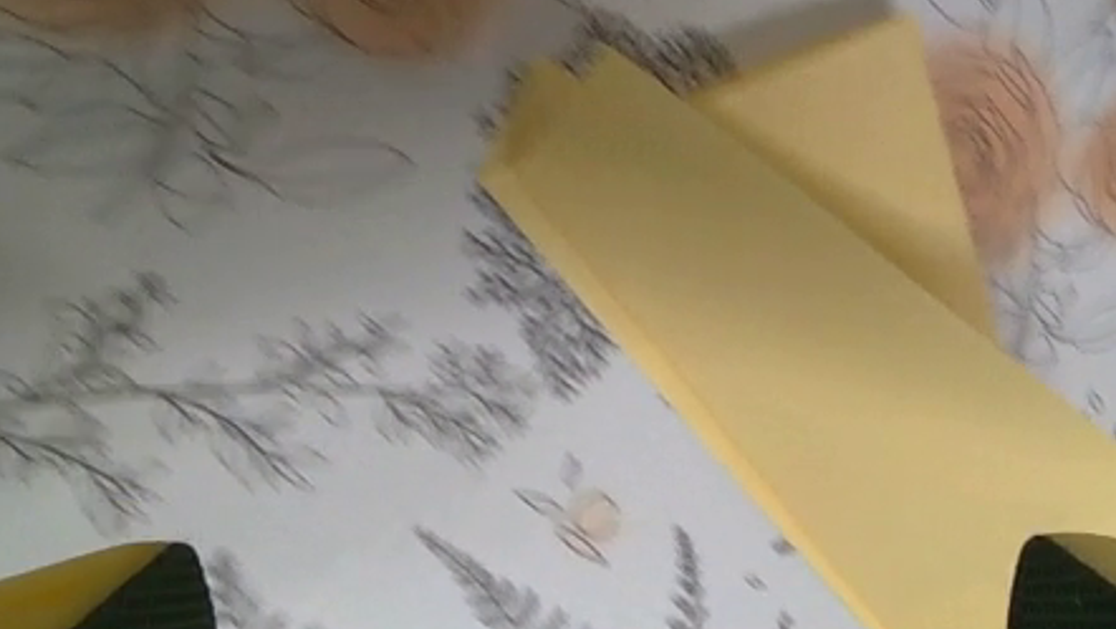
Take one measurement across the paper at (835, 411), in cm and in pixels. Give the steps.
Actual span ≈ 4.4 cm
Edge pixels: (749, 487), (950, 311)
Span in pixels = √((950 − 749)² + (487 − 311)²) = 267 px
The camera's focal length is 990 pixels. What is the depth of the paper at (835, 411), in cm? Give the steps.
Distance from the camera = focal length × actual span / span in pixels = 990 × 4.4 / 267 = 16.3 cm
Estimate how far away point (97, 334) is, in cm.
12.9
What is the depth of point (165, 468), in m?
0.134
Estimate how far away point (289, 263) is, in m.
0.137
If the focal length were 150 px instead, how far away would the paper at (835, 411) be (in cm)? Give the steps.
Distance from the camera = focal length × actual span / span in pixels = 150 × 4.4 / 267 = 2.5 cm
